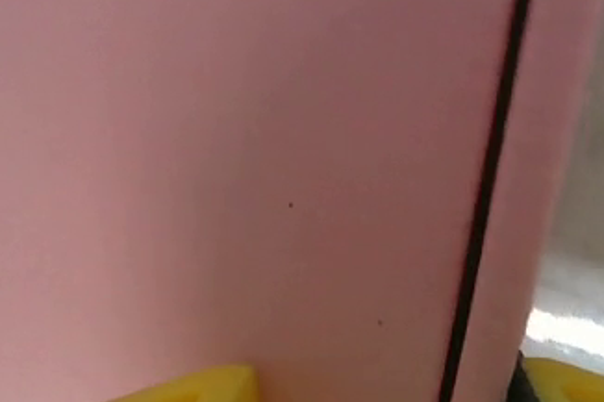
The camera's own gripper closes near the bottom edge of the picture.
Looking at the wrist feed, should the fingers be moved up or down to point at the pink paper box seen at x=158, y=102?
Answer:
Up.
After going 46 millimeters forward, am I still short of the pink paper box seen at x=158, y=102? True or false?
Answer:
False.
Identify whether the pink paper box seen at x=158, y=102 is left or right of the gripper in the image.
Answer:
Left.
